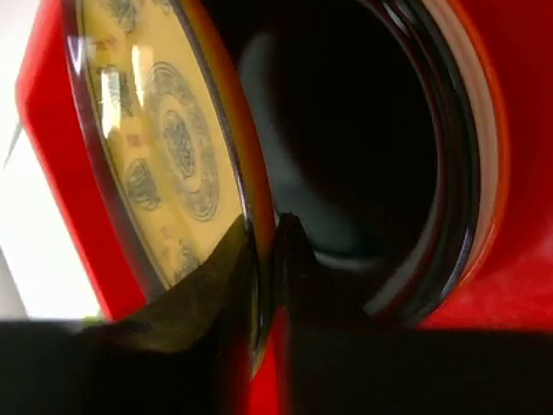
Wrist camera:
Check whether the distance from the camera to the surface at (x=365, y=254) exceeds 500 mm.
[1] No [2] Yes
1
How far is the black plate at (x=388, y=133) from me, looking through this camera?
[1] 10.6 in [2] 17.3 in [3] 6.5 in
3
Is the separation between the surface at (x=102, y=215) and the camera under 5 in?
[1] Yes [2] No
2
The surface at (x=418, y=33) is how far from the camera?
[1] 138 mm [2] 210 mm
1
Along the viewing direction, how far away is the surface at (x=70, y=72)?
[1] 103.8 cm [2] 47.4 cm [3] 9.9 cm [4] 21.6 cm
4
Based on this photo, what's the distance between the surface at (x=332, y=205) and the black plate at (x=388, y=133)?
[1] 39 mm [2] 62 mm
1
